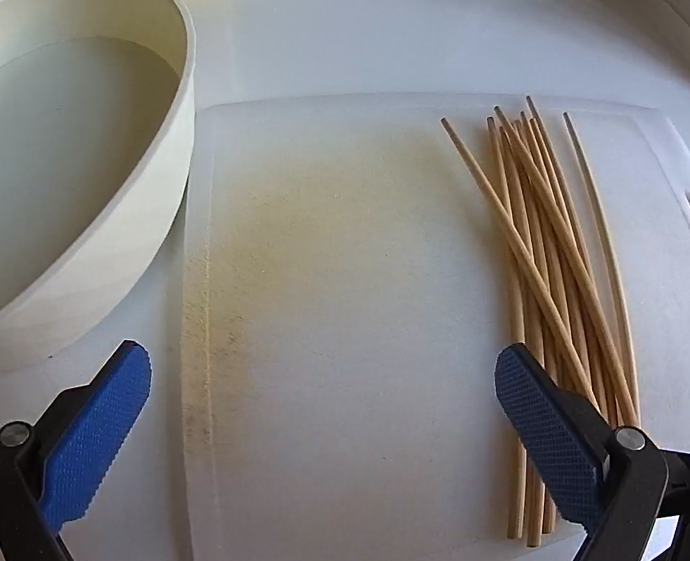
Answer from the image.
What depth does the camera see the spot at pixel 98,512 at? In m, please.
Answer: approximately 0.161 metres
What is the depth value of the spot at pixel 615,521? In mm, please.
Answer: approximately 51 millimetres
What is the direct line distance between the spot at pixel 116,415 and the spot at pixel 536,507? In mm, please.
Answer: approximately 177 millimetres
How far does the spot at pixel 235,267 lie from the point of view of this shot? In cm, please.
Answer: approximately 20.6 centimetres
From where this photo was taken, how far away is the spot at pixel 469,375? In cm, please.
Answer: approximately 19.3 centimetres
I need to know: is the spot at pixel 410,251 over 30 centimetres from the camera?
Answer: no
